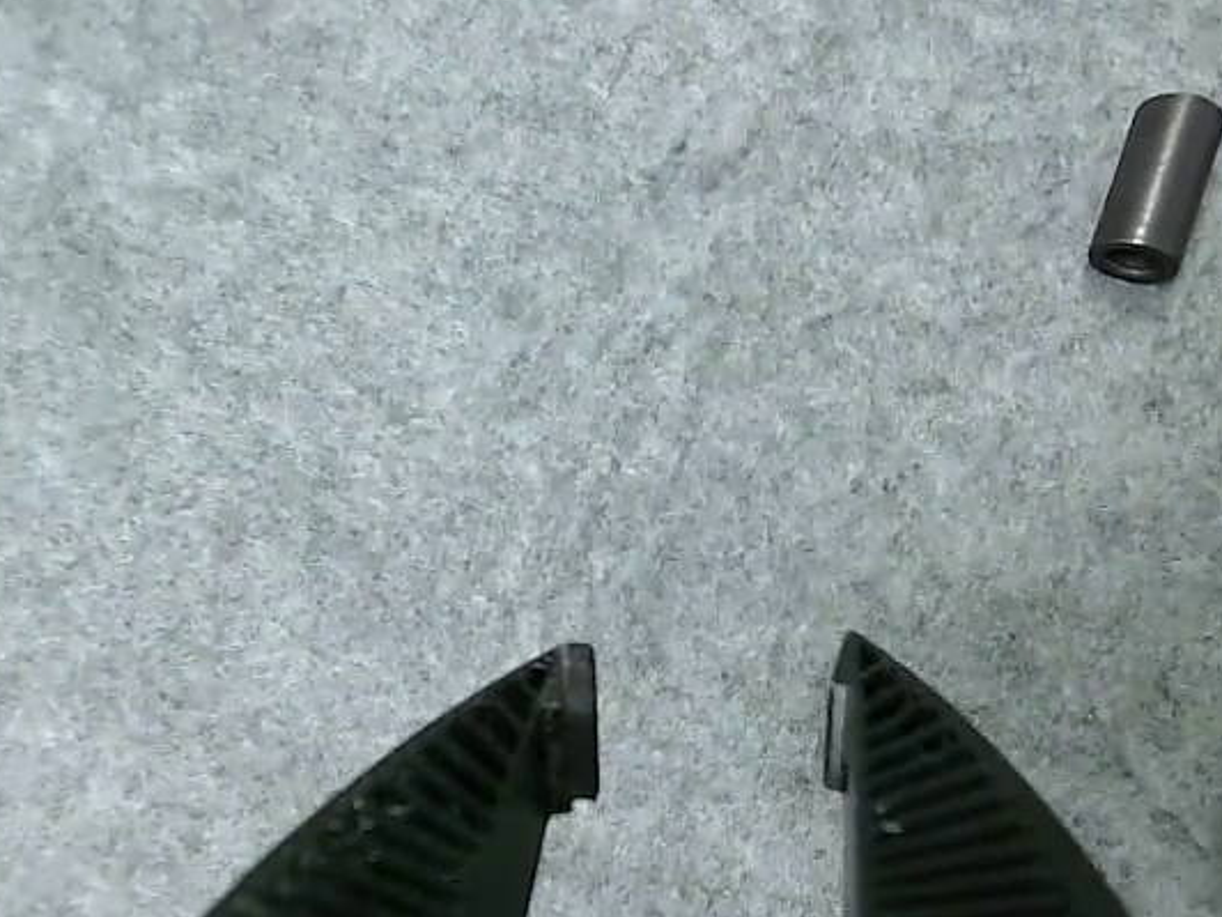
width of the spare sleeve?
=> 1.6 cm
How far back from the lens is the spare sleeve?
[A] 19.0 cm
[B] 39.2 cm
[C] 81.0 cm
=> [A]
